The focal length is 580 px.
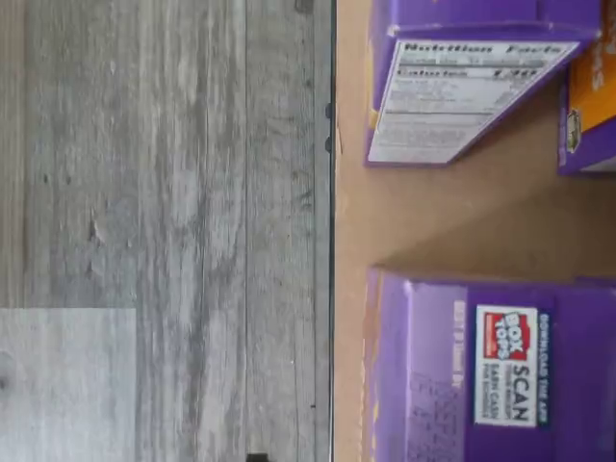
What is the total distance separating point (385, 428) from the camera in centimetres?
15.7

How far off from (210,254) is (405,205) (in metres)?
0.15

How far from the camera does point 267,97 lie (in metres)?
0.40

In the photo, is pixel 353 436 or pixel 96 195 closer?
pixel 353 436

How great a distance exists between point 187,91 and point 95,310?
16.4 cm

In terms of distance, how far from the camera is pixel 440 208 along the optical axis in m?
0.33

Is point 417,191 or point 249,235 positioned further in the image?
point 249,235

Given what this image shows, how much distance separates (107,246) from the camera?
405 millimetres

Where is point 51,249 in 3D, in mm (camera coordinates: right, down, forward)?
(-184, 6, 406)

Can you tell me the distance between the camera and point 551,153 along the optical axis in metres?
0.32

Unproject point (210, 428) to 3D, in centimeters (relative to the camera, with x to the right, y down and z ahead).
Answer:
(-7.2, 12.8, 39.8)

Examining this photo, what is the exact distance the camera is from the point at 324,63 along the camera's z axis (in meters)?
0.40

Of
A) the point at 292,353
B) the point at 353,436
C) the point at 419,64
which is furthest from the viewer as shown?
the point at 292,353

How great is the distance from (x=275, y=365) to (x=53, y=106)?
0.782ft

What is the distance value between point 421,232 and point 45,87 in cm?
28.2

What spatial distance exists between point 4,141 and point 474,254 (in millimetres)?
329

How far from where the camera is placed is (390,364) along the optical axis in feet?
0.50

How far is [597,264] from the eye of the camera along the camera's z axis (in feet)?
1.04

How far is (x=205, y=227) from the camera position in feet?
1.32

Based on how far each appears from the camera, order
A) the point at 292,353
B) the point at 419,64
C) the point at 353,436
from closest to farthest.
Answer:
the point at 419,64 < the point at 353,436 < the point at 292,353

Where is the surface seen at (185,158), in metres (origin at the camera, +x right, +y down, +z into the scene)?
(-0.091, -0.058, 0.404)

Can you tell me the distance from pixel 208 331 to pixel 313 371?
7.7 cm

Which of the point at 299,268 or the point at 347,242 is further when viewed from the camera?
the point at 299,268
